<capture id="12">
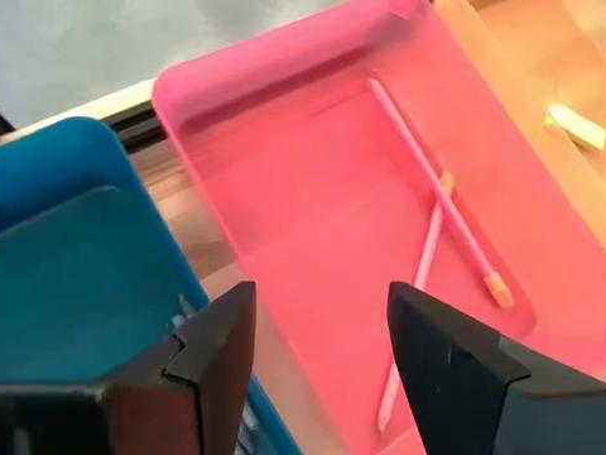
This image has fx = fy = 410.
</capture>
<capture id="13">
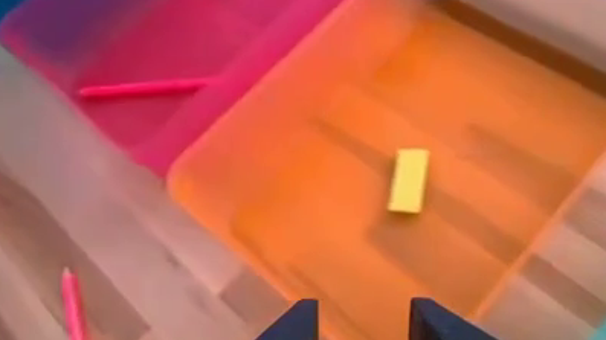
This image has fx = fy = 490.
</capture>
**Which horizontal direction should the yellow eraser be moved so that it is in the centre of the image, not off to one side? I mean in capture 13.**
left

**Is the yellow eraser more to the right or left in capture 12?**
right

